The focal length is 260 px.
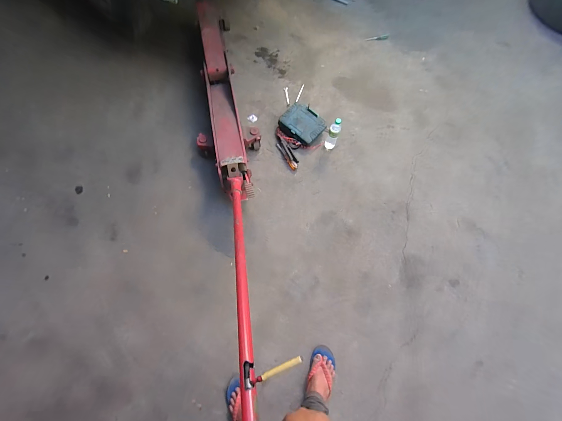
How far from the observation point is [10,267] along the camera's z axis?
3.770 feet

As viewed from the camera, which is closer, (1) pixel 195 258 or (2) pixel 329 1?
(1) pixel 195 258

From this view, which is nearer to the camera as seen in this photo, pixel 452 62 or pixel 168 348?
pixel 168 348

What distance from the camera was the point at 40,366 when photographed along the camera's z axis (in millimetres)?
1035

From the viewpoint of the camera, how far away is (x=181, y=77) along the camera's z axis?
157.5 cm

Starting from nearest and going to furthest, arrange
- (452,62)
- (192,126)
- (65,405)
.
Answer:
1. (65,405)
2. (192,126)
3. (452,62)

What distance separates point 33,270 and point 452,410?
74.48 inches

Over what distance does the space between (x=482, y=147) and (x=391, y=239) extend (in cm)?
90.8

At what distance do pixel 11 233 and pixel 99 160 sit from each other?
0.49 meters

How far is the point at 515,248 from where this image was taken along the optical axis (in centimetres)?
126.2

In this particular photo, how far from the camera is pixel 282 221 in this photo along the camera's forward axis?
1313 millimetres

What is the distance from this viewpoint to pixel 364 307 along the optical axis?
3.869ft

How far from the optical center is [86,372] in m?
1.04

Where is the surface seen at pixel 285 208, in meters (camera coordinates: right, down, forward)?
(0.025, -0.012, 1.341)

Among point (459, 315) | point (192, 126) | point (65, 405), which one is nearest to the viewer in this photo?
point (65, 405)

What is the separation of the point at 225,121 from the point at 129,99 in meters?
0.63

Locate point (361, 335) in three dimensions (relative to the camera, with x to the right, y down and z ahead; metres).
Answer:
(0.352, 0.550, 1.142)

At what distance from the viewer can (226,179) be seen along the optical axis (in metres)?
1.21

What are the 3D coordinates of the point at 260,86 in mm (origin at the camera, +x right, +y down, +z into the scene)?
(-128, -758, 1585)

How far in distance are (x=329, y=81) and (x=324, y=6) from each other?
0.71 meters

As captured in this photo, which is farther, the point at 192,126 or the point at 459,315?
the point at 192,126

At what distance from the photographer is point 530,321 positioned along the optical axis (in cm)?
118.8

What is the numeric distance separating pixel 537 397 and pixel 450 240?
0.73m
